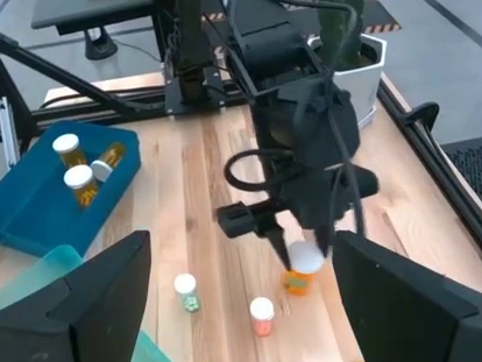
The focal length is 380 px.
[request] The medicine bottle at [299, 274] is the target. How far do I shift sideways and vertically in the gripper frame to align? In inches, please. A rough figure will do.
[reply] right by 4 in and down by 9 in
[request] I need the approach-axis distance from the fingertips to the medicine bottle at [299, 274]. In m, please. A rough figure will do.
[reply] 0.31 m
